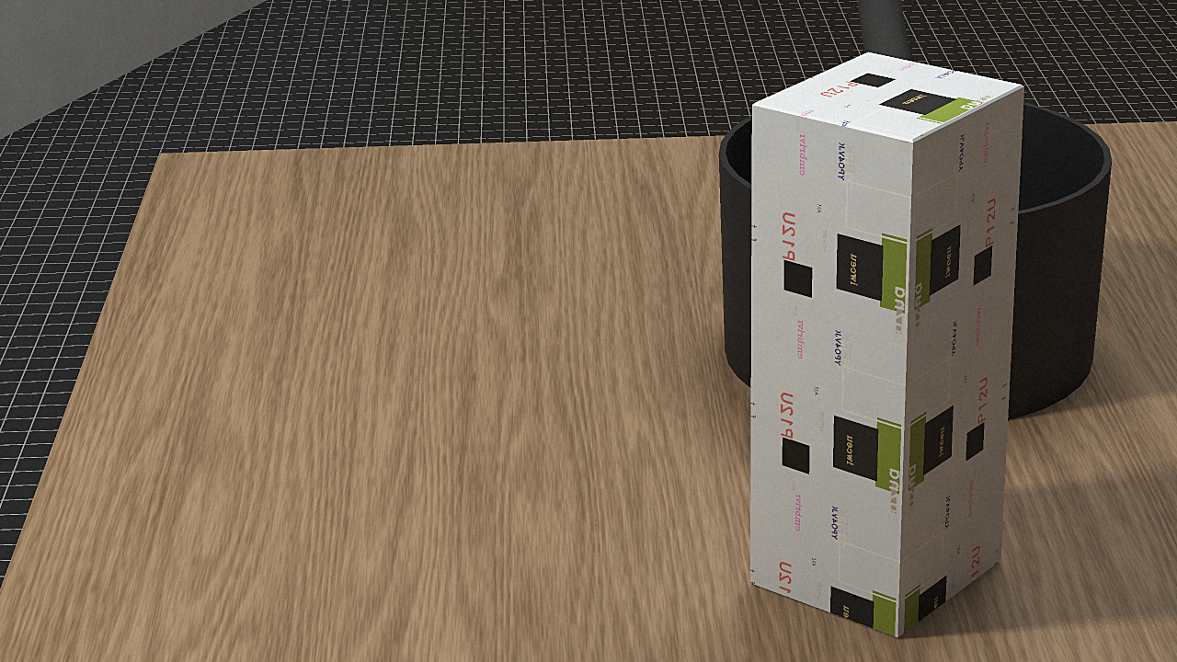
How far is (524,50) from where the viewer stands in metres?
4.328

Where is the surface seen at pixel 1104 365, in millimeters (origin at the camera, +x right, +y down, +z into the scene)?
(229, 15, 1127)

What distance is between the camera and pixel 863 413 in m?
0.892

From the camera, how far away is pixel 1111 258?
123.9 centimetres

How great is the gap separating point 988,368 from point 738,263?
7.84 inches

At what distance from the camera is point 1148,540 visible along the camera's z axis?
3.216ft

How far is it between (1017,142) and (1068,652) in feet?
0.599

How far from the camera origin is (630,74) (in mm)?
4196

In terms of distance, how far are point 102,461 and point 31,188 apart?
9.148 feet

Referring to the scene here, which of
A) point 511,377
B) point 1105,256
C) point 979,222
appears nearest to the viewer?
point 979,222

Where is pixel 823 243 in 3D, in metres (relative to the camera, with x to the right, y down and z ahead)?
(0.081, -0.030, 0.878)

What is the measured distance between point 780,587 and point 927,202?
0.560 feet

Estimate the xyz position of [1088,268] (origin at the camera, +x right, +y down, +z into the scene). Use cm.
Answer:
(21.3, -2.6, 108.2)

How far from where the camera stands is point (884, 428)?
2.914ft

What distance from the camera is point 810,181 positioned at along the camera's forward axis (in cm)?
87.3

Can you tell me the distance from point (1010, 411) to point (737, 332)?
12.4cm

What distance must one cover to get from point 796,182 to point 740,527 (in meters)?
0.176

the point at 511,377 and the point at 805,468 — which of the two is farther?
the point at 511,377

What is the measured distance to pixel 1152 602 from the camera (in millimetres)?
937

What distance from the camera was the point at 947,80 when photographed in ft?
2.938

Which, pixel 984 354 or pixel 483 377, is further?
pixel 483 377

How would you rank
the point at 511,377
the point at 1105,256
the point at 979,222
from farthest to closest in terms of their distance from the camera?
1. the point at 1105,256
2. the point at 511,377
3. the point at 979,222
